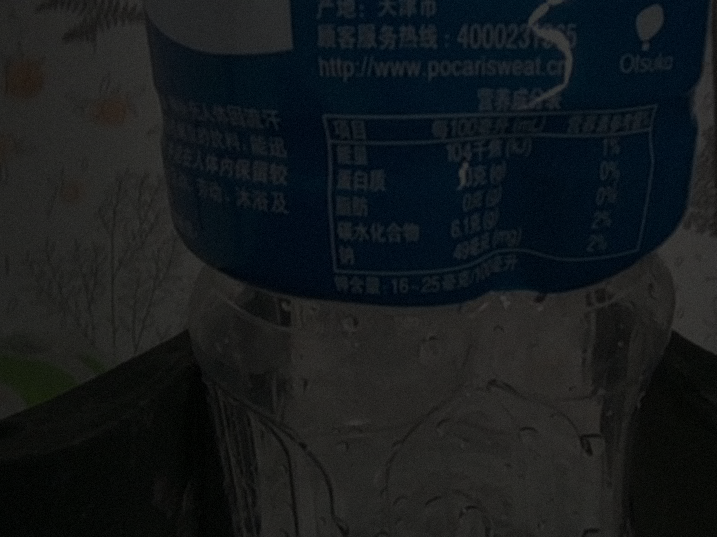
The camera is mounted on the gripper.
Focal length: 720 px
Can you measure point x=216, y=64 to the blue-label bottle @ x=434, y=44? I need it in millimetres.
19 mm
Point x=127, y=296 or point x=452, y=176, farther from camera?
point x=127, y=296
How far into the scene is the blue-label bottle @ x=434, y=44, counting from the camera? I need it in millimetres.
59 mm
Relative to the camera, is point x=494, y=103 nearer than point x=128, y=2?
yes
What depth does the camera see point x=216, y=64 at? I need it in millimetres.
63 mm
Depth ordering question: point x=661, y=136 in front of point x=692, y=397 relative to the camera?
yes
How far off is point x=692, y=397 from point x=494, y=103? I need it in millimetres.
49 mm
